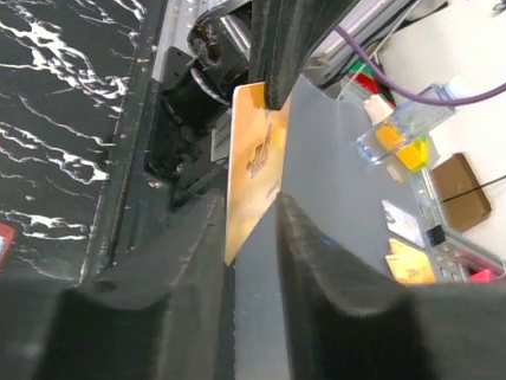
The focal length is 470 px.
> How far is it, along the gripper's heading, from the fingertips to the gold vip card at pixel <259, 128> (cm)? No need to be exact.
About 2 centimetres along the axis.
